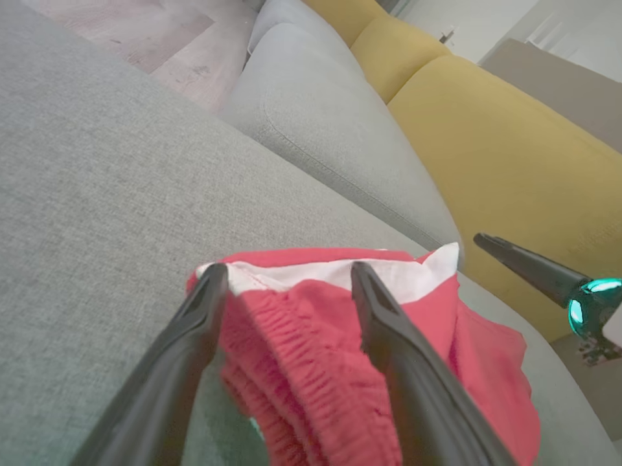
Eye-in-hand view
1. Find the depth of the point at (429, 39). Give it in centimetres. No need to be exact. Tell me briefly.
About 157 cm.
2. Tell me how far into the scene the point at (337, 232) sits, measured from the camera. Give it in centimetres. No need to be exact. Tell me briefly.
The point at (337, 232) sits about 27 cm away.
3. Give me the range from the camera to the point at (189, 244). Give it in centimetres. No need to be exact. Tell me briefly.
It's about 16 cm away.
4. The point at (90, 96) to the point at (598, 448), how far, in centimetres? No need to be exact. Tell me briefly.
It's about 60 cm.
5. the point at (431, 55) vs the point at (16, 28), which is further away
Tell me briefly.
That would be the point at (431, 55).
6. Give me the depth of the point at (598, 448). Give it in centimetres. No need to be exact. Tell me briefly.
It's roughly 36 cm from the lens.
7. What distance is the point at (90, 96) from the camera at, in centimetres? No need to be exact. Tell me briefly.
About 19 cm from the camera.
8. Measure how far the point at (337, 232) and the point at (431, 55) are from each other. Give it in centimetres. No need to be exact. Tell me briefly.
Roughly 153 cm in a straight line.
